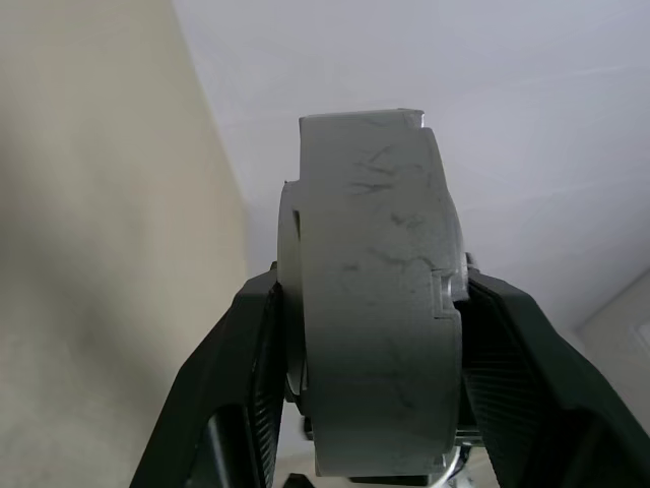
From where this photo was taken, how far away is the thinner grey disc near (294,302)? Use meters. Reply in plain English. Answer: The thinner grey disc near (294,302) has a depth from the camera of 0.085m.
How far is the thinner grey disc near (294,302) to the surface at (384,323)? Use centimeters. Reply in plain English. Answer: A straight line from the thinner grey disc near (294,302) to the surface at (384,323) would be 2.1cm long.
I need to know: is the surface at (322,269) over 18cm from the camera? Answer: no
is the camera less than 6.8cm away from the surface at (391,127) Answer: no
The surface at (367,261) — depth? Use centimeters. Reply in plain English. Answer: Along the camera's viewing axis, the surface at (367,261) is 7.8cm out.
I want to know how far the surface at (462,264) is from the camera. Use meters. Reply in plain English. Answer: The distance between the lens and the surface at (462,264) is 0.079m.
